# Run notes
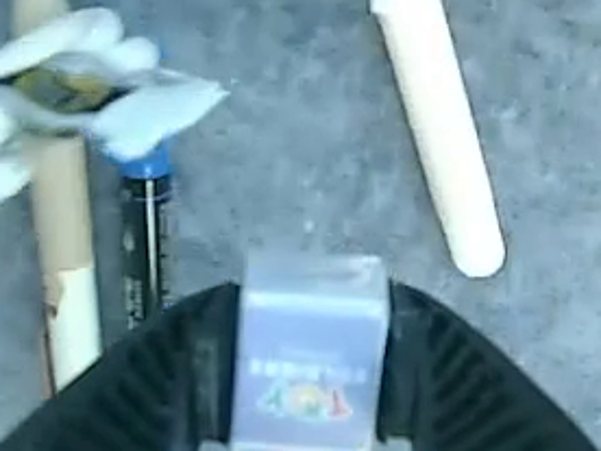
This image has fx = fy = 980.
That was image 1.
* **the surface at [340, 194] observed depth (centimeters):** 20.8
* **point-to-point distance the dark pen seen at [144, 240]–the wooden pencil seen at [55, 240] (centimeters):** 1.9
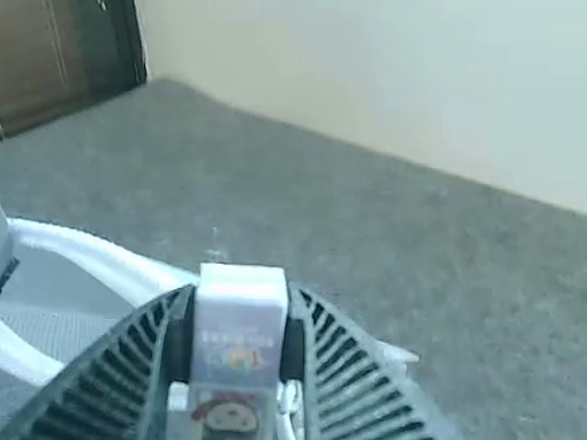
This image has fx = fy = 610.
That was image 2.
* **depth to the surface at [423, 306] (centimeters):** 39.3
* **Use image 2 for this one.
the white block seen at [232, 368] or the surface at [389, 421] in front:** surface at [389, 421]
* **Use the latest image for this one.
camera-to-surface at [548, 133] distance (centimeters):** 45.8
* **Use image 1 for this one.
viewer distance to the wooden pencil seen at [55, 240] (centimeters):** 21.0
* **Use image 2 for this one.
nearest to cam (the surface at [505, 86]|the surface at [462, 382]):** surface at [462, 382]
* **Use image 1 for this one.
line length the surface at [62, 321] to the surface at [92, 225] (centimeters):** 2.2
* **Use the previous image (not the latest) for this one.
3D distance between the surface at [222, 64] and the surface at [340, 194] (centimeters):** 3.7
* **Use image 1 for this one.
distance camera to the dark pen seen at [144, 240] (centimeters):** 20.9
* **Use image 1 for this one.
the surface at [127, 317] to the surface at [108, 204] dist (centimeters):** 2.6
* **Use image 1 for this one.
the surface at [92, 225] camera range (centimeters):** 21.6
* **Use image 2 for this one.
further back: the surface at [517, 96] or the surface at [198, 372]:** surface at [517, 96]
